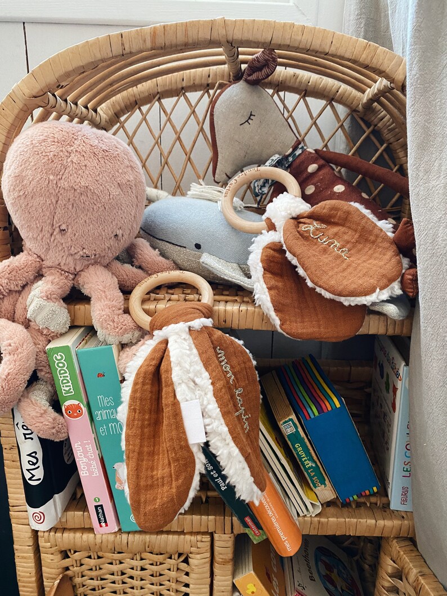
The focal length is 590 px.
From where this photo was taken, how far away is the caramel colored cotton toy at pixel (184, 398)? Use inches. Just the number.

18.4

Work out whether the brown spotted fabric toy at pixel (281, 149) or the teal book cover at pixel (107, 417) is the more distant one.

brown spotted fabric toy

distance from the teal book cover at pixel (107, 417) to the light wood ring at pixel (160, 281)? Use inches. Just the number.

5.2

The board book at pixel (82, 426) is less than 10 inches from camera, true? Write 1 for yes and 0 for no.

0

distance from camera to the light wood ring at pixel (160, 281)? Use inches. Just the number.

21.6

